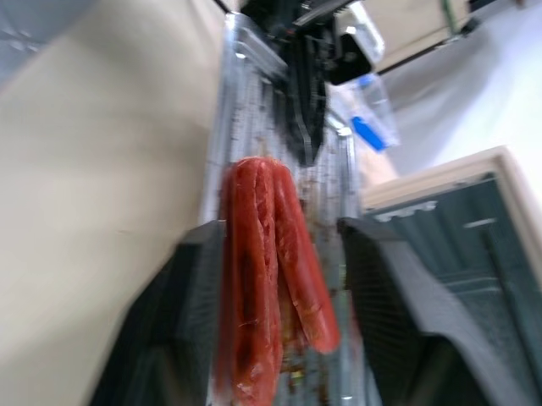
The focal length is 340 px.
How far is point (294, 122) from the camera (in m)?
0.188
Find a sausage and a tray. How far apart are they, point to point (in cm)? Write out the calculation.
Sausage: pixel (298, 260), depth ≈ 13.0 cm
Tray: pixel (251, 112), depth ≈ 16.6 cm
Gap in the image plane ≈ 7.0 cm
Depth gap = 16.6 - 13.0 = 3.6 cm
Straight-line distance = √(gap in the image plane² + depth gap²) = √(7.0² + 3.6²) = 7.9 cm
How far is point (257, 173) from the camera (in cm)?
13.2
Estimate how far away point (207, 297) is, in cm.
7.3
